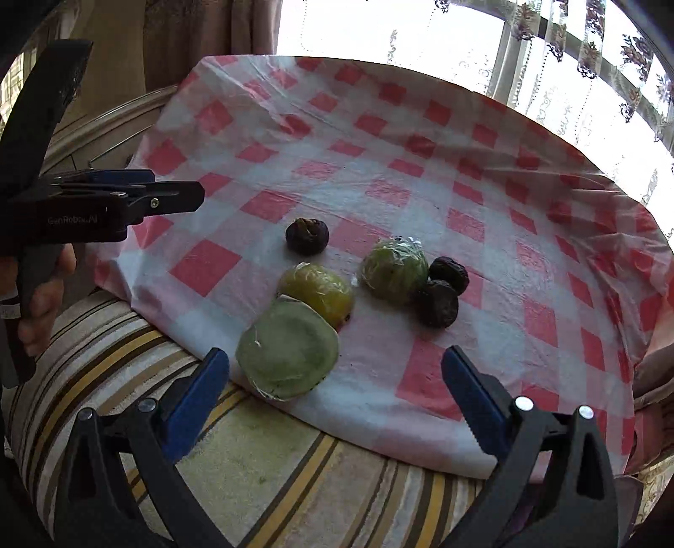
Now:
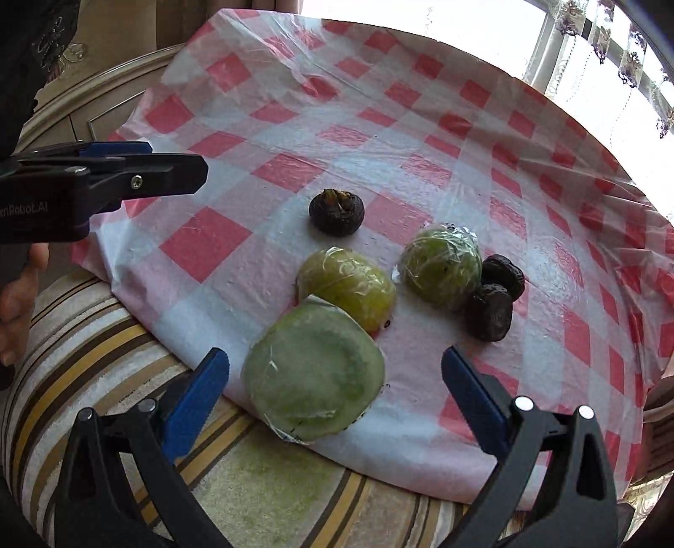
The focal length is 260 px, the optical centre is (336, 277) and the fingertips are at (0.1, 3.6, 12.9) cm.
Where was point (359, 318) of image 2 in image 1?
[321, 311]
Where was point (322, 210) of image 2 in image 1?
[295, 235]
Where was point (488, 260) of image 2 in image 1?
[434, 262]
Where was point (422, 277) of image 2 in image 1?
[374, 280]
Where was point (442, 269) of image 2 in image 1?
[388, 272]
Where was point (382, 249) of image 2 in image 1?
[345, 262]
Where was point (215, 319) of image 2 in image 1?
[217, 322]
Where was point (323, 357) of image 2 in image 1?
[293, 336]
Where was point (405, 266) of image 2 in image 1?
[361, 273]
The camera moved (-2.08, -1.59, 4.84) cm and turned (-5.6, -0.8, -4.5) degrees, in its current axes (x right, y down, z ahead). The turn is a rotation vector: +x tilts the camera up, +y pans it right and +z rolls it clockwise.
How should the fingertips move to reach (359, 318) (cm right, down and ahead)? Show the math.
In image 1: (321, 311)
Lens distortion: small
Corrected for the turn = (321, 311) rotated by (5.6, 0.8, 4.5) degrees = (323, 284)
Shift in x = 323 - 359 = -36 px
Pixels from centre = 323 - 336 = -13 px
Depth = (focal length × move right - pixels from centre × move ahead) / shift = (260 × (-2.08) - (-13) × 4.84) / (-36) = (-540.8 - (-62.92)) / (-36) = -477.88 / (-36) = 13.3 cm
Right of the camera = (x - centre x) × depth / focal length = (359 - 336) × 13.3 / 260 = 1.2 cm
Down from the camera = (y - centre y) × depth / focal length = (318 - 277) × 13.3 / 260 = 2.1 cm
From the fingertips = (right, down, depth) - fingertips = (1.2, 2.1, 13.3) - (0.1, 3.6, 12.9) = (1.1, -1.5, 0.4) cm
If I closed now, would that point be between the fingertips? maybe
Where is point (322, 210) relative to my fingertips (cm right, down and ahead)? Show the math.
In image 1: (295, 235)
Lens distortion: small
Corrected for the turn = (295, 235) rotated by (5.6, 0.8, 4.5) degrees = (302, 206)
Shift in x = 302 - 322 = -20 px
Pixels from centre = 302 - 336 = -34 px
Depth = (focal length × move right - pixels from centre × move ahead) / shift = (260 × (-2.08) - (-34) × 4.84) / (-20) = (-540.8 - (-164.56)) / (-20) = -376.24 / (-20) = 18.8 cm
Right of the camera ≈ -1.0 cm
Down from the camera ≈ -5.0 cm
From the fingertips = (right, down, depth) - fingertips = (-1.0, -5.0, 18.8) - (0.1, 3.6, 12.9) = (-1.1, -8.6, 5.9) cm
If I closed now, would that point be between the fingertips? no
